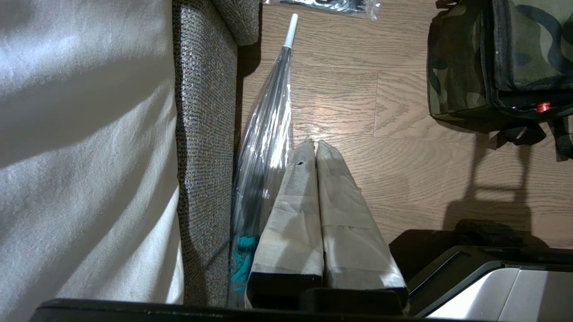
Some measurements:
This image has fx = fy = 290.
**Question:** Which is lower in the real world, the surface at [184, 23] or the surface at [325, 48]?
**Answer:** The surface at [325, 48]

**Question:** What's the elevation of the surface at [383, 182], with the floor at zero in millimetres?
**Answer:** 0 millimetres

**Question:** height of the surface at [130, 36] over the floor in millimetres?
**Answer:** 409 millimetres

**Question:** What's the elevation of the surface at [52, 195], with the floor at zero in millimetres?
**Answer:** 466 millimetres

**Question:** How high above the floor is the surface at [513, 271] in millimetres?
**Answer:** 262 millimetres

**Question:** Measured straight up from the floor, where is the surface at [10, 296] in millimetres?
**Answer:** 484 millimetres

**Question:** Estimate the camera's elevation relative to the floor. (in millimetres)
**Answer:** 583 millimetres

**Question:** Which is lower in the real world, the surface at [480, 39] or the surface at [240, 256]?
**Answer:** The surface at [240, 256]

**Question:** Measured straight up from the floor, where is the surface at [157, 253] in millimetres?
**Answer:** 379 millimetres

